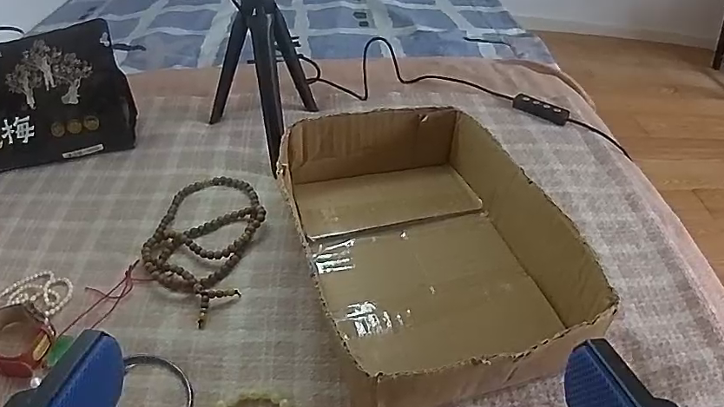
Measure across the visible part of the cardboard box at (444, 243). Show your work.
Real size ≈ 18.2 cm
Edge pixels: (317, 285), (557, 207)
Size in the image = √((557 − 317)² + (285 − 207)²) = 252 px
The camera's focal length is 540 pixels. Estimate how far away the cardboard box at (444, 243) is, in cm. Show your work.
Distance from the camera = focal length × real size / size in the image = 540 × 18.2 / 252 = 39.0 cm
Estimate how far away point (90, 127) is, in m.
0.510
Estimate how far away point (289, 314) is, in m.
0.362
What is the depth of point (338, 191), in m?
0.468
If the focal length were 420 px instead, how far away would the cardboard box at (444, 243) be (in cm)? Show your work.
Distance from the camera = focal length × real size / size in the image = 420 × 18.2 / 252 = 30.3 cm
